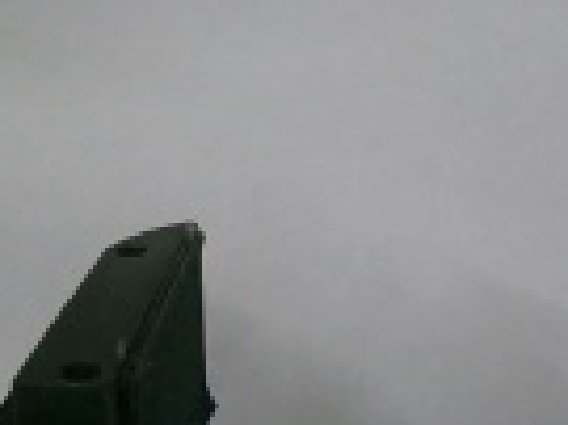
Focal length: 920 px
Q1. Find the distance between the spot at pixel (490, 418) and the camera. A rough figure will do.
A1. It's 0.12 meters away.

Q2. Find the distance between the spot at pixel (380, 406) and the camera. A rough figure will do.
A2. It's 0.12 meters away.

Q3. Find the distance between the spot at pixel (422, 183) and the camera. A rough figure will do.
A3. It's 0.15 meters away.

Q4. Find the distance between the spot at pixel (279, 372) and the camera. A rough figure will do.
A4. It's 0.13 meters away.

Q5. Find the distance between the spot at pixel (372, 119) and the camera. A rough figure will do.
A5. It's 0.16 meters away.

